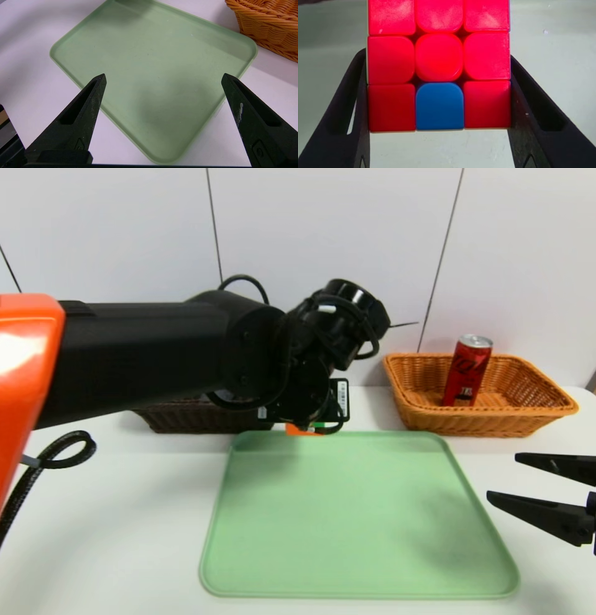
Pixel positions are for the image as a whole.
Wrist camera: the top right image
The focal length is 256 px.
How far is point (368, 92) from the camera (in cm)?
10.6
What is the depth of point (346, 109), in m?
0.096
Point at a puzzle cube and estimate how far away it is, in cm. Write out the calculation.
Position in the image: (438, 57)
Edges: (367, 59), (510, 57)
Size in pixels = sqrt((510 - 367)**2 + (59 - 57)**2) = 143 px
True size ~ 5.9 cm
Depth = focal length * true size / size in pixels = 256 * 5.9 / 143 = 10.6 cm
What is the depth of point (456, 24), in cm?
10.7
